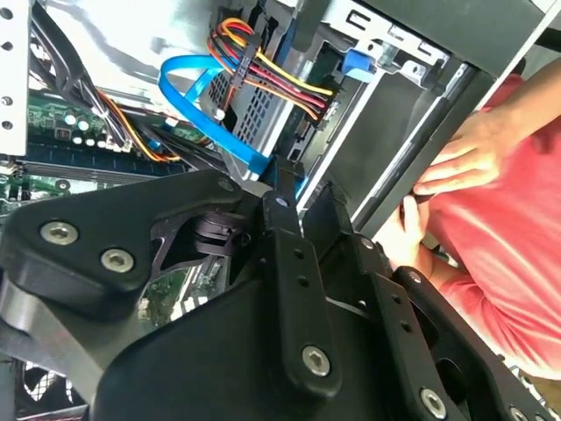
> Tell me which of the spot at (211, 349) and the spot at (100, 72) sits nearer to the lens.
the spot at (211, 349)
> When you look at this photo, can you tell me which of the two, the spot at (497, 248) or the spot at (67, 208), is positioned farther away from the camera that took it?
the spot at (497, 248)
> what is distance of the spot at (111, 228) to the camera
0.074 m
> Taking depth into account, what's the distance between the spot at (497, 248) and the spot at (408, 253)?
0.207 m
